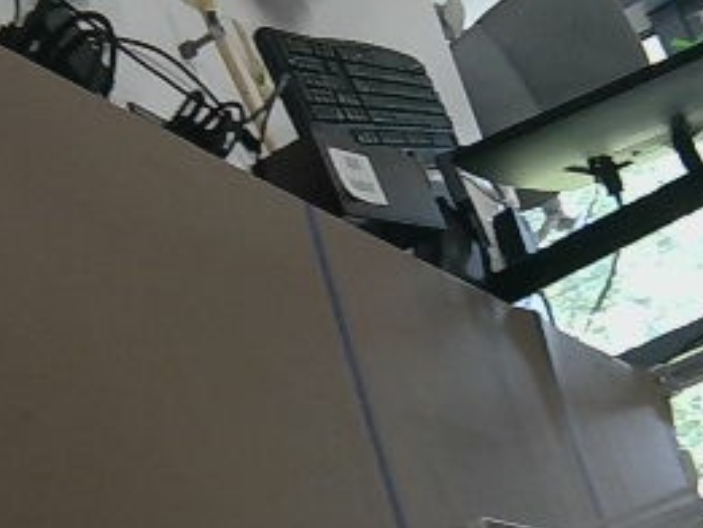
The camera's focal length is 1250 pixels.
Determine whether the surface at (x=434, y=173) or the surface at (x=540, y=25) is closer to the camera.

The surface at (x=434, y=173)

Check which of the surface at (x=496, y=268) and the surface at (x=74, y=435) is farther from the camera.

The surface at (x=496, y=268)

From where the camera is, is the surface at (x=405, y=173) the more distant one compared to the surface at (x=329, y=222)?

Yes

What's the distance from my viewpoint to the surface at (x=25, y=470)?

Approx. 0.53 meters

